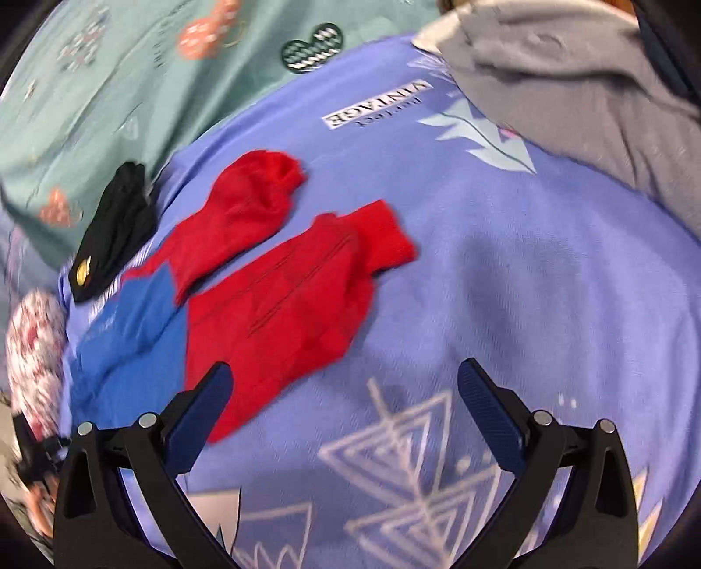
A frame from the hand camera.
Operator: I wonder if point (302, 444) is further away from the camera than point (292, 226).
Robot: no
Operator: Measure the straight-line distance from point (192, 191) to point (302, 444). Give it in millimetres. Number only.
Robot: 405
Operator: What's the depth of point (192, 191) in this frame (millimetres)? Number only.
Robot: 370
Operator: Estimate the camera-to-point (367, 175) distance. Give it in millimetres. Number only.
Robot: 260
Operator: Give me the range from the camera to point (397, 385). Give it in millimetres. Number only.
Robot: 152
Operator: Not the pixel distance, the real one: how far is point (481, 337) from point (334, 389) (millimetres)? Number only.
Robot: 98
